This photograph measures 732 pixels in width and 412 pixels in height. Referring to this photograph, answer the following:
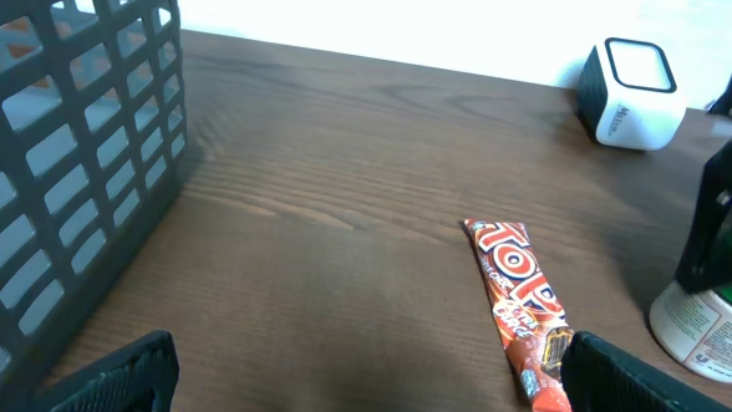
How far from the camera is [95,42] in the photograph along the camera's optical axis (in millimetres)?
179

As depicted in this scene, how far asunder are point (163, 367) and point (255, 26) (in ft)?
1.904

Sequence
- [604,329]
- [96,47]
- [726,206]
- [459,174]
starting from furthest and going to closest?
1. [459,174]
2. [604,329]
3. [726,206]
4. [96,47]

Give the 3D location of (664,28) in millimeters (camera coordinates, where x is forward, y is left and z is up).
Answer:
(527, -390, 233)

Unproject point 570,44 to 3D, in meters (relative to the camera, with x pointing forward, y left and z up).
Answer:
(0.553, -0.281, 0.222)

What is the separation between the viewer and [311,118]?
1.437 ft

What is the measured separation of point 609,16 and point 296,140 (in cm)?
44.4

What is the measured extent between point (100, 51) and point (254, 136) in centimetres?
21.5

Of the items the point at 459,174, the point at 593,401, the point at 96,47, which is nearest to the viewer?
the point at 593,401

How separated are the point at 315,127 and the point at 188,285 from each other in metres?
0.219

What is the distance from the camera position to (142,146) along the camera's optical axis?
0.789ft

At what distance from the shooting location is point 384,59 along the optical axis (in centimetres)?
58.6

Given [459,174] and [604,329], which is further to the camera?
[459,174]

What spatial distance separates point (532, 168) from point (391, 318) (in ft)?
0.797

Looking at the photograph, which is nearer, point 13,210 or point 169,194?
point 13,210

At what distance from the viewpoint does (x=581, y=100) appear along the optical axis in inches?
20.60

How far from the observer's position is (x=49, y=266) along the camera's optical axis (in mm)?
183

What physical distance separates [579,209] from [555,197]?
2.3cm

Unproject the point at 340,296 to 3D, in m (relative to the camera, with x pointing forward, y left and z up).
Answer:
(0.273, 0.017, -0.061)

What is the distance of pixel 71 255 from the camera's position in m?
0.198

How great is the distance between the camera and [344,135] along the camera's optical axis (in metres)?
0.422

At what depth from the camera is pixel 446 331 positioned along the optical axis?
26.3cm

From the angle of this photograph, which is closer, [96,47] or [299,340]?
[96,47]
